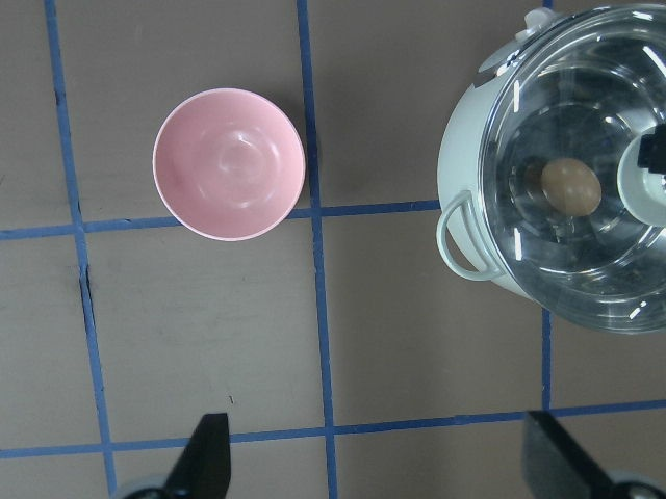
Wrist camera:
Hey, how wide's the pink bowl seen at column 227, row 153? Probably around 5.3 in.
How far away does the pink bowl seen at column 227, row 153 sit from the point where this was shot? That's 18.4 in.
